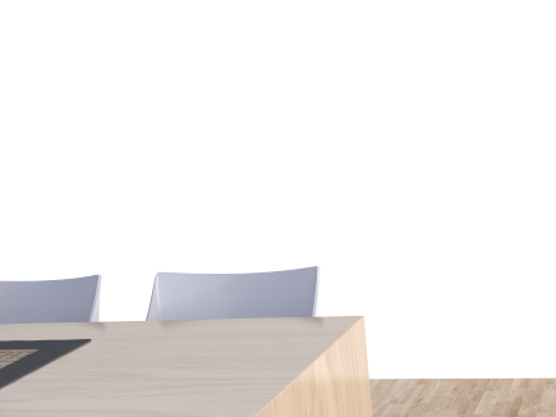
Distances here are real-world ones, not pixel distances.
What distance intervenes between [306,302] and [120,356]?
2.01 ft

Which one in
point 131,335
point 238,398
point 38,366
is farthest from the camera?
point 131,335

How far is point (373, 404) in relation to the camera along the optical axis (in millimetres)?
4315

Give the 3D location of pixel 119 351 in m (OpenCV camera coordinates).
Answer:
(-0.33, 0.30, 2.37)

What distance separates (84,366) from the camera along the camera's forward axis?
2260 millimetres

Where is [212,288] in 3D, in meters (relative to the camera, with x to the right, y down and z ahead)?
(-0.17, 0.21, 2.91)

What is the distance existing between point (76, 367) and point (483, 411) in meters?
2.22

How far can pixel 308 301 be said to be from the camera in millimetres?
2781

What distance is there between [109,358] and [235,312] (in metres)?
0.63

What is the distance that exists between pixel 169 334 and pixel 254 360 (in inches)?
14.3

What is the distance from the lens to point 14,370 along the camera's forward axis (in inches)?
89.3

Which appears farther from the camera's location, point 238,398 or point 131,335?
point 131,335

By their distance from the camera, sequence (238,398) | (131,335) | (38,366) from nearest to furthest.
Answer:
(238,398), (38,366), (131,335)

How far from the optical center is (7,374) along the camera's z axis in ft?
7.35

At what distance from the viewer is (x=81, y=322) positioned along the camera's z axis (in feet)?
8.90

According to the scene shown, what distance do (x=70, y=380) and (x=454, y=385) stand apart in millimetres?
2590

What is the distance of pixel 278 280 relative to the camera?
2.85 m

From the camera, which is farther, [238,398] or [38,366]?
[38,366]

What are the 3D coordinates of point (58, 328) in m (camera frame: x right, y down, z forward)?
(-0.52, 0.28, 2.68)

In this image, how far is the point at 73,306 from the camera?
302 cm

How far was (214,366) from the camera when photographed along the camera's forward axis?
2.16 metres

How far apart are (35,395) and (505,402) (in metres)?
2.51
